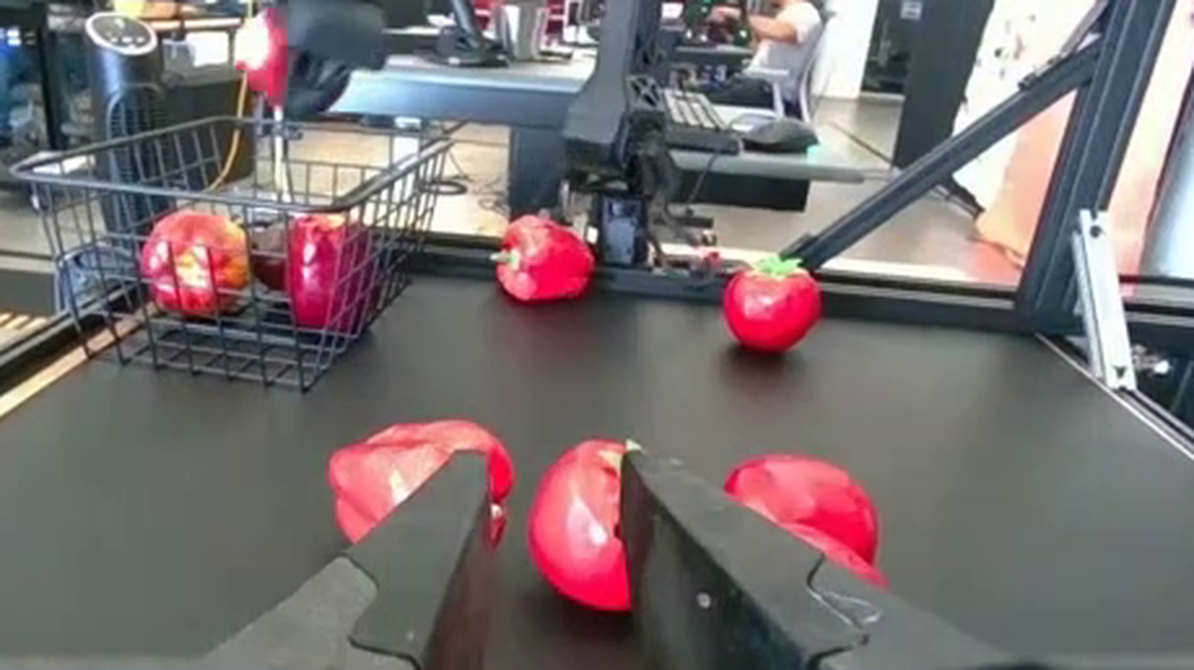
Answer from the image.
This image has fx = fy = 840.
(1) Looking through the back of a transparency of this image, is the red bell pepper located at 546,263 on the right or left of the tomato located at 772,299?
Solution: right
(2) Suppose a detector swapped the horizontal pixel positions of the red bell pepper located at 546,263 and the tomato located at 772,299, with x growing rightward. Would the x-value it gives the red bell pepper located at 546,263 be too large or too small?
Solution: too large
